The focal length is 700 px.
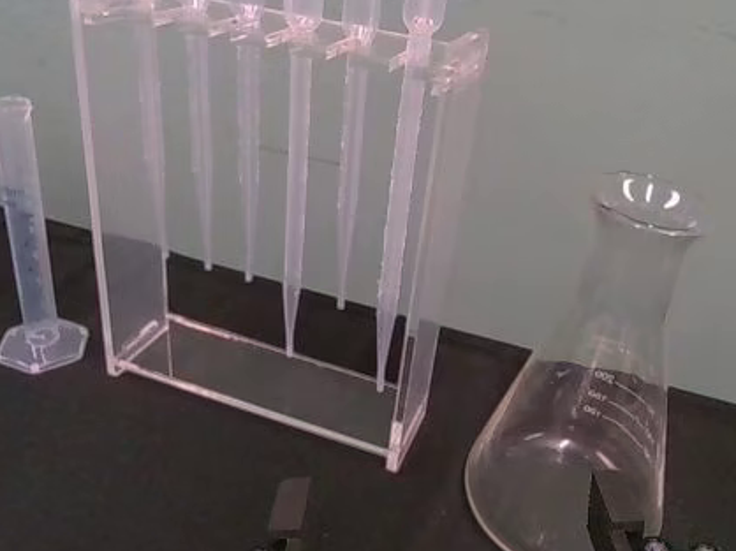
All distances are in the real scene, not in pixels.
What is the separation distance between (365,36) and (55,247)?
0.293 meters

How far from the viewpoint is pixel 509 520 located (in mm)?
278

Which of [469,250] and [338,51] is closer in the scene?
[338,51]

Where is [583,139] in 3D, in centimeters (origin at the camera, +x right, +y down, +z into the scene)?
(18.6, -11.7, 58.3)

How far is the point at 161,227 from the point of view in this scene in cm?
34.6

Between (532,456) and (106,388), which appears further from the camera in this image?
(106,388)

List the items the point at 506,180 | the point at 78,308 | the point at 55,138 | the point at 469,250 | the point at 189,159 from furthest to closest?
1. the point at 55,138
2. the point at 189,159
3. the point at 469,250
4. the point at 506,180
5. the point at 78,308

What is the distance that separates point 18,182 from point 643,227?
0.862 ft

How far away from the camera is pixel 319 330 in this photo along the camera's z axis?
1.303ft

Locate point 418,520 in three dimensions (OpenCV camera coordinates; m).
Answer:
(0.021, 0.102, 0.292)

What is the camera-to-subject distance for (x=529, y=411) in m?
0.268

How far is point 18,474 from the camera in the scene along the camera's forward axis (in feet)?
0.978

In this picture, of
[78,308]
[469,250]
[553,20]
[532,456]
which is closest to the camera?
[532,456]

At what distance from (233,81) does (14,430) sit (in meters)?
0.444

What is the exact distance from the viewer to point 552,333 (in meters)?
0.265

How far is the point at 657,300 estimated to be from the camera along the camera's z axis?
23.3 cm

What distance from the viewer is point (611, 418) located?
247 millimetres

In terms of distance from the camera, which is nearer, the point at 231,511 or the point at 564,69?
the point at 231,511

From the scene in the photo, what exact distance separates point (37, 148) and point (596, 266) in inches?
29.56

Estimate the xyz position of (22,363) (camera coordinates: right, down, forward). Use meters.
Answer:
(-0.170, 0.043, 0.352)

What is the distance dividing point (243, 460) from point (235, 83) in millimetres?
461

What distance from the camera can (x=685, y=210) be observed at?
0.737 ft

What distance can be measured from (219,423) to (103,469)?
0.053m
